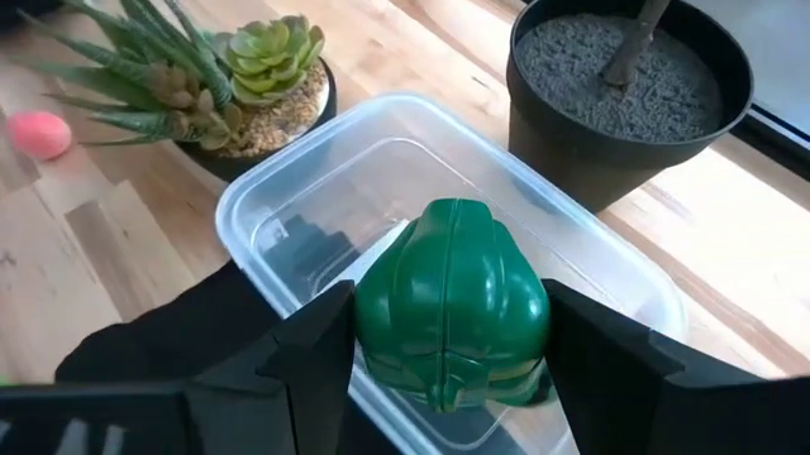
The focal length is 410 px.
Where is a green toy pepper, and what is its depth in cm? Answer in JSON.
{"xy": [451, 298], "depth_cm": 8.3}
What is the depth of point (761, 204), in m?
0.284
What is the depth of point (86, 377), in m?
0.192
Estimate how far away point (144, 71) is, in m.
0.197
